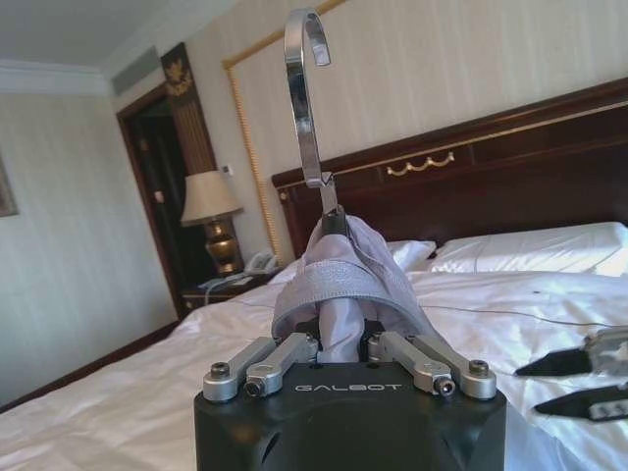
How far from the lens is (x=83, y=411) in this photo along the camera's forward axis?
3.763 ft

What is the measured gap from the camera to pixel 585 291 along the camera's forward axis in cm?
98.7

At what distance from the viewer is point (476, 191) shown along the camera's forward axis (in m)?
1.826

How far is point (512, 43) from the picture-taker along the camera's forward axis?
5.360 feet

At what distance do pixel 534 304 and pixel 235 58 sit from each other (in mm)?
2318

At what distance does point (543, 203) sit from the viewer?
1671 mm

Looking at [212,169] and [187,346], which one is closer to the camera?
[187,346]

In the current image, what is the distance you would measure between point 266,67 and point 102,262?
7.370ft

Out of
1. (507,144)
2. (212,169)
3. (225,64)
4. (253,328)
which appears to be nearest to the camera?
(253,328)

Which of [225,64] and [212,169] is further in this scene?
[212,169]

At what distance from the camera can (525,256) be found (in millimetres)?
1365

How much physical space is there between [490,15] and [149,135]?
9.995ft

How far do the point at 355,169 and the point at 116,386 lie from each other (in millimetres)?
1539

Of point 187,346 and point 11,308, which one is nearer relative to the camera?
point 187,346

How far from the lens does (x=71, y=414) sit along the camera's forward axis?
1.144 metres

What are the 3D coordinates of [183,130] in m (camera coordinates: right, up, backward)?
(-1.032, 0.862, -3.008)

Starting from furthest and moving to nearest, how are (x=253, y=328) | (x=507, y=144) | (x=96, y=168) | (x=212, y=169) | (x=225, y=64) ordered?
(x=96, y=168), (x=212, y=169), (x=225, y=64), (x=507, y=144), (x=253, y=328)

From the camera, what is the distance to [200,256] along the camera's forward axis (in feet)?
12.741

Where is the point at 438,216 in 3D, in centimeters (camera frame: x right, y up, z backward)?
(62.2, 12.2, -196.9)

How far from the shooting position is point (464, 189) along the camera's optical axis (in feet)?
6.081

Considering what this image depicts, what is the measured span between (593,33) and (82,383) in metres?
2.292

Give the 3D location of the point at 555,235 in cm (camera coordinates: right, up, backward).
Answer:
(93.0, 1.7, -148.9)

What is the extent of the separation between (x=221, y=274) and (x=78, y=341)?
4.878ft
